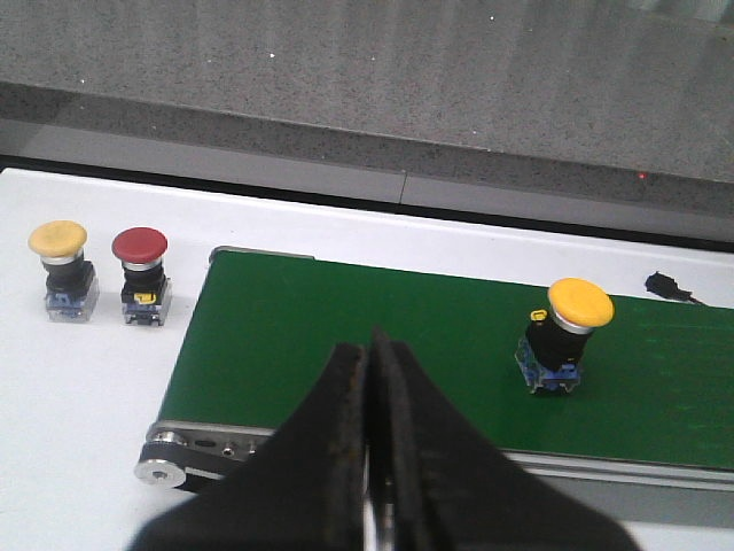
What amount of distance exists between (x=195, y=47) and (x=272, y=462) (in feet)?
2.149

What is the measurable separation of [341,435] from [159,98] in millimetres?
531

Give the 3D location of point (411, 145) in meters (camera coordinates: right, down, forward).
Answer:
(0.043, -0.105, 0.561)

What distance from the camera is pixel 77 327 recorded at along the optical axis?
441 millimetres

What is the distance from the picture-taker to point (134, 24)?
2.195 ft

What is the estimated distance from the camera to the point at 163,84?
1.856 feet

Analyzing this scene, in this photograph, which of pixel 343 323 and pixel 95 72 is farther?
pixel 95 72

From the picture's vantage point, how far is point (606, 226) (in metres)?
0.637

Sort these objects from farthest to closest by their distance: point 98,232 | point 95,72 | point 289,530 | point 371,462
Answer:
1. point 95,72
2. point 98,232
3. point 371,462
4. point 289,530

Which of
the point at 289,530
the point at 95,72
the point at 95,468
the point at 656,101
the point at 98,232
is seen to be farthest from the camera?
the point at 656,101

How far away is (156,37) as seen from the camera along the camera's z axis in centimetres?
65.2

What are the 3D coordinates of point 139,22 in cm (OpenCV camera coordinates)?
(-27.3, -27.1, 67.7)

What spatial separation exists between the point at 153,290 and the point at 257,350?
4.73 inches

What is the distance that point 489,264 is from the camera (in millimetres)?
570

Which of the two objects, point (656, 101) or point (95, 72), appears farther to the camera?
point (656, 101)

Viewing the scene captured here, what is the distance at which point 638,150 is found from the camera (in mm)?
596

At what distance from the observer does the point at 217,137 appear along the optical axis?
0.562 meters

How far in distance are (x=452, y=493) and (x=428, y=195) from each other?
556 mm

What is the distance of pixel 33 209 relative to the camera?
539mm

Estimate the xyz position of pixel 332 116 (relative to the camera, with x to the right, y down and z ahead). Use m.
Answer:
(-0.036, -0.134, 0.566)

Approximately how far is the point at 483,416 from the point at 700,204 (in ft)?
1.357

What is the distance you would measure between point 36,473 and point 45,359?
0.091m

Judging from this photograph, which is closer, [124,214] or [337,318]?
[337,318]
